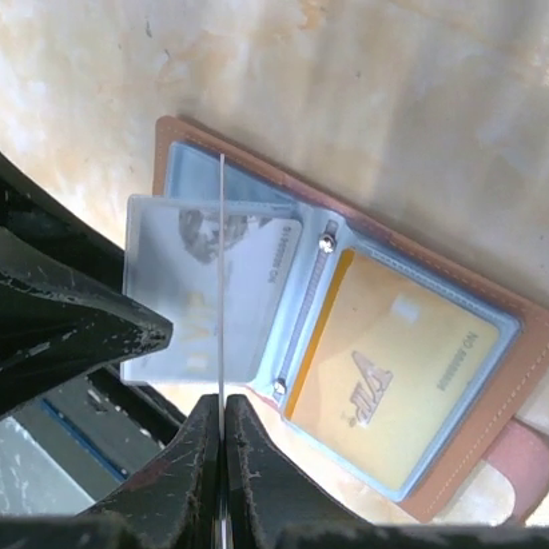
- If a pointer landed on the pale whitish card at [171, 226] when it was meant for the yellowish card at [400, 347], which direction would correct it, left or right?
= right
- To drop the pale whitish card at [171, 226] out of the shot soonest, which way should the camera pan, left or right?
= right
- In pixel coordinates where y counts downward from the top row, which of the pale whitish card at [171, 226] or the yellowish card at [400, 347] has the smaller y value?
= the pale whitish card
